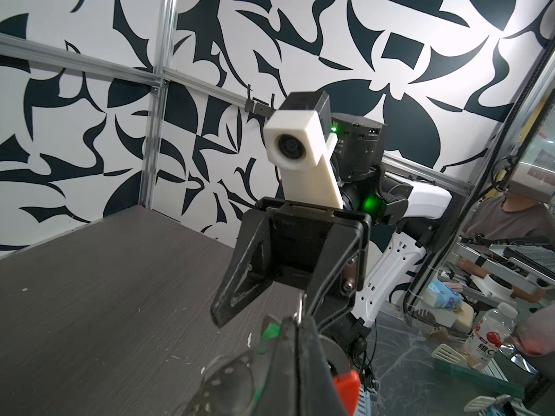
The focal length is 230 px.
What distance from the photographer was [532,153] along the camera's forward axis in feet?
1.527

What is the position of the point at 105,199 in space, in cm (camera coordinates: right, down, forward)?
(-54.4, -2.9, 79.0)

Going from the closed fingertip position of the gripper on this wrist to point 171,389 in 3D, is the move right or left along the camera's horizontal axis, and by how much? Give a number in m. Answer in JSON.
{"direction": "left", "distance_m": 0.188}

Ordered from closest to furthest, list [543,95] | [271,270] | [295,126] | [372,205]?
[295,126]
[271,270]
[372,205]
[543,95]

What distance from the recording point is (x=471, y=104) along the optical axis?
0.581 m

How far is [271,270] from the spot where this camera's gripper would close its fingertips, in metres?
0.114

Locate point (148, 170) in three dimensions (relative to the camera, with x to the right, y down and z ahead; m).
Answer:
(-0.466, -0.133, 0.889)

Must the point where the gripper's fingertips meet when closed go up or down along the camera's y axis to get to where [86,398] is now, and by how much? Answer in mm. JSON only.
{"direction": "down", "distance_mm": 224}

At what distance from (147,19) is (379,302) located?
0.931m

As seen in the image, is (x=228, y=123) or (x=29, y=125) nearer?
(x=29, y=125)

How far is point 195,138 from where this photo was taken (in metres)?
0.828

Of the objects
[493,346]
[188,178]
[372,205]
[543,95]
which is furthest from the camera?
[188,178]

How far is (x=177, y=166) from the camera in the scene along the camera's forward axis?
2.885ft

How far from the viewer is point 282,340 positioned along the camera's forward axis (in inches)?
3.06

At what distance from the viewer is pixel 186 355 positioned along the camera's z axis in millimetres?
485

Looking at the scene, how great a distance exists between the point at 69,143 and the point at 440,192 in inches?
34.25

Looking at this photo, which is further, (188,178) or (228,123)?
(188,178)

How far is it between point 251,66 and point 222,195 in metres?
0.413

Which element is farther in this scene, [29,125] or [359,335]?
[29,125]

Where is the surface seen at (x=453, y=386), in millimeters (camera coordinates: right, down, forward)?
(452, 426, 576)

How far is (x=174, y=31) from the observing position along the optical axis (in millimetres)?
743

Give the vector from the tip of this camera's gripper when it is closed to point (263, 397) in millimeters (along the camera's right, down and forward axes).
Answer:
(-10, -4, -37)

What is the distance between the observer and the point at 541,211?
3.339 ft

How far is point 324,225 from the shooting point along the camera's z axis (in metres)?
0.180

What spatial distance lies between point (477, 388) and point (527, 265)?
0.357m

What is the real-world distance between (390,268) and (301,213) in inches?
14.01

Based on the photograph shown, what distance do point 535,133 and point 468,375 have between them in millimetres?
573
